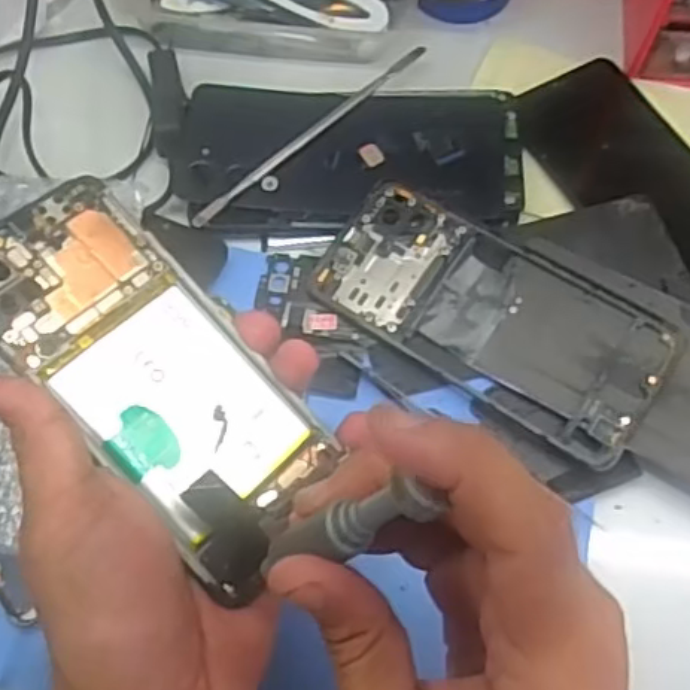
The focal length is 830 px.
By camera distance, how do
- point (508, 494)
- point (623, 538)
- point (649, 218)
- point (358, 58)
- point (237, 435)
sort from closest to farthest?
point (508, 494), point (237, 435), point (623, 538), point (649, 218), point (358, 58)

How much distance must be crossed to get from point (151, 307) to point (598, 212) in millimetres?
239

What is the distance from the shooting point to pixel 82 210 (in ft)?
1.005

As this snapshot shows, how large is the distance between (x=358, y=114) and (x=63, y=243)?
7.68 inches

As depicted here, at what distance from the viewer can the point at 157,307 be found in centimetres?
30.4

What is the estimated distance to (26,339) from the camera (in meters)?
0.283

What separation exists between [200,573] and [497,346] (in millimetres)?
179

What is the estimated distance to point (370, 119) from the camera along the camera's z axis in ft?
1.426

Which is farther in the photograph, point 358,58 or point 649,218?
point 358,58

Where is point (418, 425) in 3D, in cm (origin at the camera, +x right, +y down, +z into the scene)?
(1.7, 1.9, 19.6)

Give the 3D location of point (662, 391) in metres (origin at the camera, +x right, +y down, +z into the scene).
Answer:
(0.138, 0.020, 0.371)

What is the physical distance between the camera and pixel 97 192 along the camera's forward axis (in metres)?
0.313

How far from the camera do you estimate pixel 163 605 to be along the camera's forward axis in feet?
0.822

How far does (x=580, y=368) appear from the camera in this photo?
0.378m

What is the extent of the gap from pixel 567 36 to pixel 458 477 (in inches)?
14.80

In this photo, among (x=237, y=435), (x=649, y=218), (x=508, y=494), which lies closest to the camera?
(x=508, y=494)

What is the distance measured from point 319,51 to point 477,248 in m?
0.159

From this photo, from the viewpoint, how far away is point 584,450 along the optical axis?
363mm

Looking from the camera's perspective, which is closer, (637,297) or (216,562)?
(216,562)

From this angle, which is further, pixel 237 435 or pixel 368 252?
pixel 368 252

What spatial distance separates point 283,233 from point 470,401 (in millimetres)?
127

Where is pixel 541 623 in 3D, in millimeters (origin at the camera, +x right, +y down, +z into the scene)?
(46, 65, 199)

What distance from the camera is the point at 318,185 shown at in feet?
1.394
